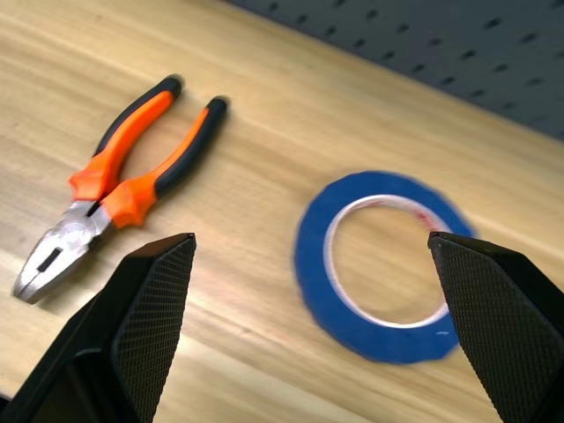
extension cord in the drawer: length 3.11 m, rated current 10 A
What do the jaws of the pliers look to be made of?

They look like bare metal, probably steel.

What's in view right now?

A pair of pliers and a roll of blue tape on a wood-grain surface, with a dark perforated panel at the top and the black gripper fingers at the edges.

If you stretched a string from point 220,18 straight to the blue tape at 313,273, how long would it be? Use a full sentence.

The direct distance between point 220,18 and the blue tape at 313,273 works out to 20.6 centimeters.

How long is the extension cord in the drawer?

The extension cord is listed as 3.11 m long.

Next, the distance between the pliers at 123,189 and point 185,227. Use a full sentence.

Point 185,227 lies at a distance from the pliers at 123,189 of about 3.8 centimeters.

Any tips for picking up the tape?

Grip the ring gently, don't crush it.

